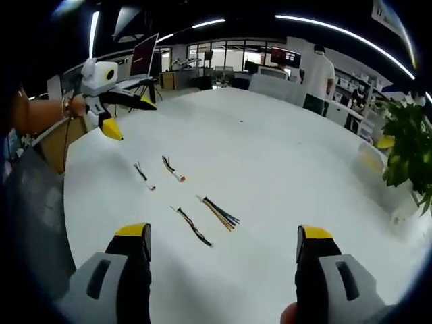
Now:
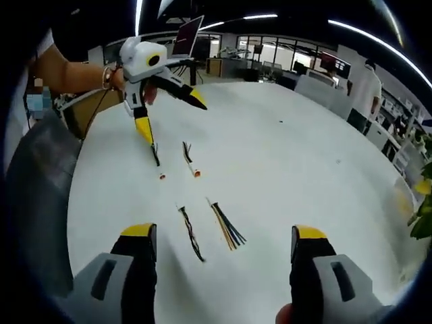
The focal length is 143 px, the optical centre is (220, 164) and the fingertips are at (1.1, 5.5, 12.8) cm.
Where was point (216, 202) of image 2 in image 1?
[206, 197]
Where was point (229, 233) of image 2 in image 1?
[224, 218]
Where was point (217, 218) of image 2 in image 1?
[210, 209]
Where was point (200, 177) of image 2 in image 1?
[186, 181]
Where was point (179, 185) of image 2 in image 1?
[169, 191]
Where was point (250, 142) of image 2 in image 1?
[220, 144]
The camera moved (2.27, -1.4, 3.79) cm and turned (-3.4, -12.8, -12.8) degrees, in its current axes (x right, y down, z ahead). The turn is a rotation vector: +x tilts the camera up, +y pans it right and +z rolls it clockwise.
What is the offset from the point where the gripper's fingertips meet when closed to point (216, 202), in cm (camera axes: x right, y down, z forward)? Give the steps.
Same point in image 1: (206, 197)
Lens distortion: too large to triangulate
Depth by eye ≈ 19.1 cm
Right of the camera ≈ -0.5 cm
Down from the camera ≈ 5.3 cm
From the fingertips = (right, down, depth) - fingertips = (-0.5, 5.3, 19.1) - (1.1, 5.5, 12.8) = (-1.6, -0.2, 6.3) cm
Is that point where the fingertips would close? no
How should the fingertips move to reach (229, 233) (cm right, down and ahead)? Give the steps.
Same point in image 1: (224, 218)
Lens distortion: too large to triangulate
Depth by eye ≈ 16.3 cm
Right of the camera ≈ 1.1 cm
Down from the camera ≈ 8.7 cm
From the fingertips = (right, down, depth) - fingertips = (1.1, 8.7, 16.3) - (1.1, 5.5, 12.8) = (0.0, 3.2, 3.5) cm
Is that point where the fingertips would close? no
